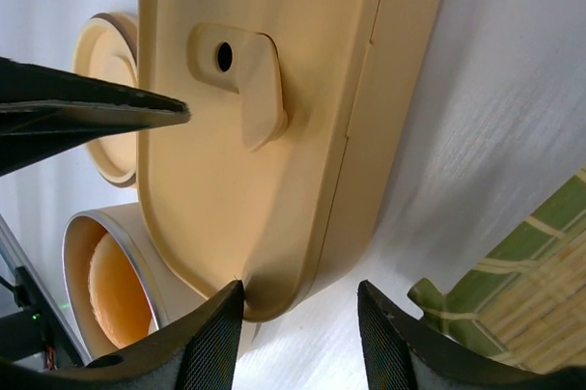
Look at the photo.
If you kept only the pixel columns with index above width / 2, would the part of the oval tan container @ (x=170, y=298) still be visible?
=> no
In the picture, is moving to the oval tan container @ (x=170, y=298) from the centre a move away from or towards the right edge?
=> away from
